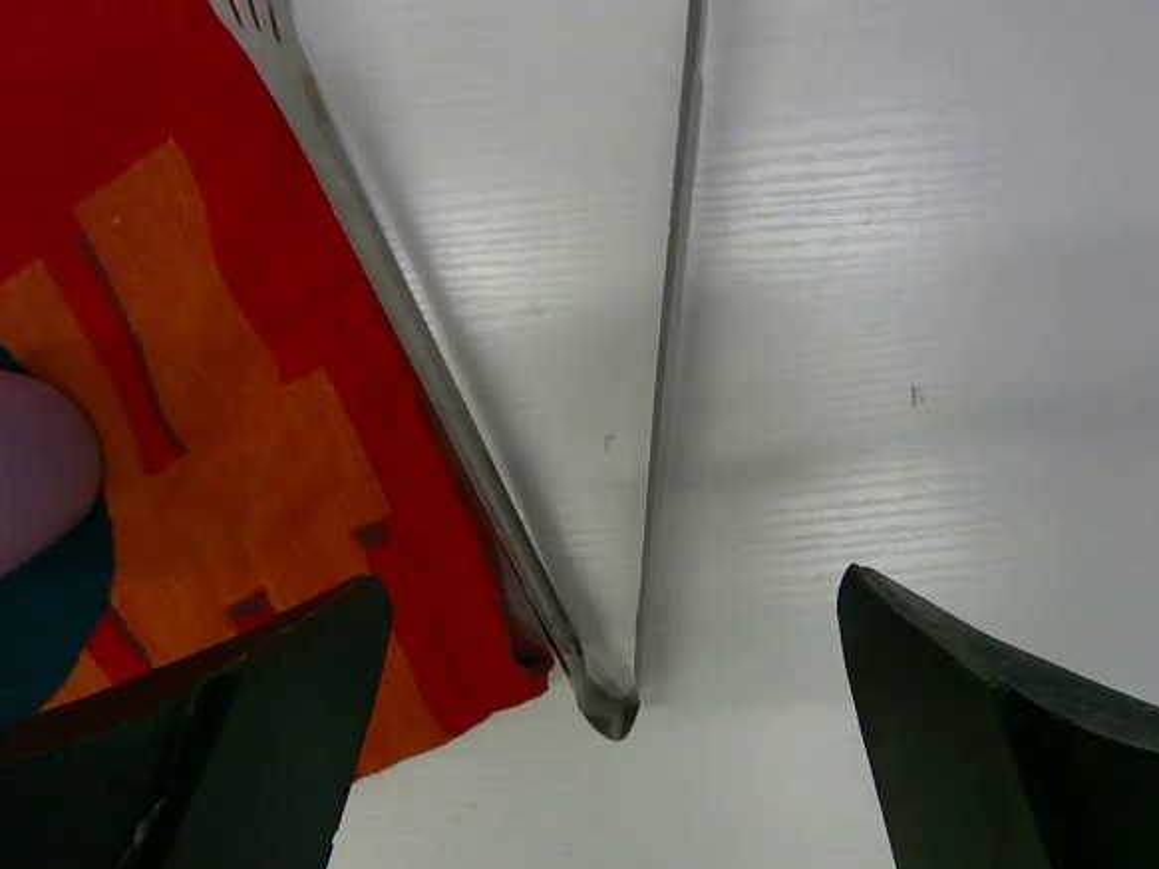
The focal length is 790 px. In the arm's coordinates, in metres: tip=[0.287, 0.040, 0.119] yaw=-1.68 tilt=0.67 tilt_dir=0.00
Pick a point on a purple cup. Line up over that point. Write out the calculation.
Purple cup: pixel (38, 478)
Going straight down, the gripper lands at: (650, 483)
Gap right in the image ≈ -0.174 m
Gap up in the image ≈ 0.007 m
Image right, in the arm's axes = (cos(yaw), sin(yaw)) = (cos(-1.68), sin(-1.68)) = (-0.109, -0.994)
Image up, in the arm's axes = (-sin(yaw), cos(yaw)) = (0.994, -0.109)
Move = gap right * image right + gap up * image up = -0.174 * (-0.109, -0.994) + 0.007 * (0.994, -0.109) = (0.026, 0.172) m
Target = tip + move = (0.287, 0.040) + (0.026, 0.172) = (0.313, 0.212) m
Distance to move = sqrt(0.026^2 + 0.172^2) = 0.174 m
Lined up before moving (within 0.02 m)? 0.174 >= 0.02, so no
